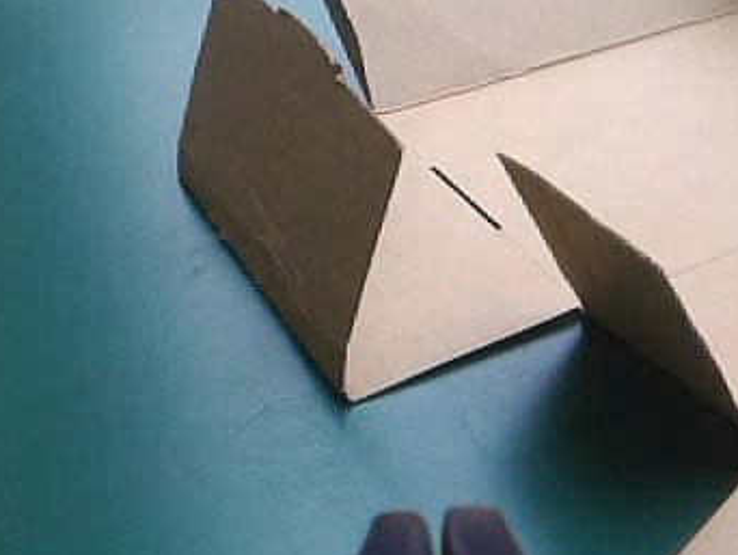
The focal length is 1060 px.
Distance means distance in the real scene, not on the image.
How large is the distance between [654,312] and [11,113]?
0.360 metres

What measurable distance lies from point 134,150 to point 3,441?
0.196 m

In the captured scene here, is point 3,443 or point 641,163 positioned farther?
point 641,163

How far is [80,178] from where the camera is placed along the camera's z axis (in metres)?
0.509

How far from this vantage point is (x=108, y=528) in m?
0.340

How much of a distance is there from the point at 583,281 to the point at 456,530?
296 mm

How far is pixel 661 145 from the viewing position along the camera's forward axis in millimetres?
513

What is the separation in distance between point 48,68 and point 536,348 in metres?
0.343

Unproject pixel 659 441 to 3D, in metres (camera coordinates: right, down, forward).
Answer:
(0.099, 0.056, 0.358)

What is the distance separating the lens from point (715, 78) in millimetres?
566

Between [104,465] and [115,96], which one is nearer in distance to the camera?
[104,465]

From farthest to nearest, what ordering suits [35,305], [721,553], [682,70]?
[682,70]
[35,305]
[721,553]

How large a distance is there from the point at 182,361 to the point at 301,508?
0.087 m

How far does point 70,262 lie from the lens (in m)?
0.456

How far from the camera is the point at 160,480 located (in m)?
0.355

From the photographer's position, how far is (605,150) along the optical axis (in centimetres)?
51.1

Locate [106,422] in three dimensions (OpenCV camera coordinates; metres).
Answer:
(-0.091, 0.051, 0.378)

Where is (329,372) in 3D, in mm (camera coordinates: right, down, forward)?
(-15, 35, 391)

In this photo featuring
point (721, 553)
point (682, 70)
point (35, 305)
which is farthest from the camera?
point (682, 70)

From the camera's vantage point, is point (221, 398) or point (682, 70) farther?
point (682, 70)

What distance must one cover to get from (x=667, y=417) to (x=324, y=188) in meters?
0.146

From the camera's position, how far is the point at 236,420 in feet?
1.234

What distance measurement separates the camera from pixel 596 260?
0.367 m
